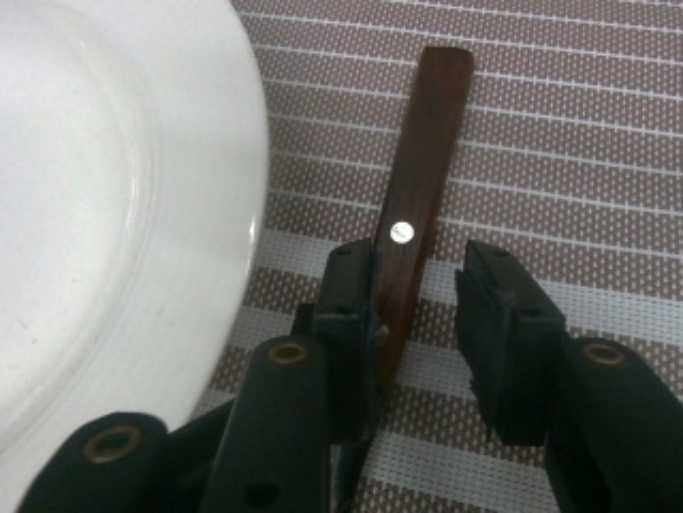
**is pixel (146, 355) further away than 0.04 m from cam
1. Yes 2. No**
1

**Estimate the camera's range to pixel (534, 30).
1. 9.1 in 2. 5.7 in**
2

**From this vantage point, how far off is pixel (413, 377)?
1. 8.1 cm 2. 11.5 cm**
2

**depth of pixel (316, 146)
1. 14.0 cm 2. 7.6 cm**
1

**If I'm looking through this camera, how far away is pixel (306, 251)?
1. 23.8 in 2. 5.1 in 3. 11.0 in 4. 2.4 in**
2

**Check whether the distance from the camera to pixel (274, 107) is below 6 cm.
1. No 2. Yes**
1

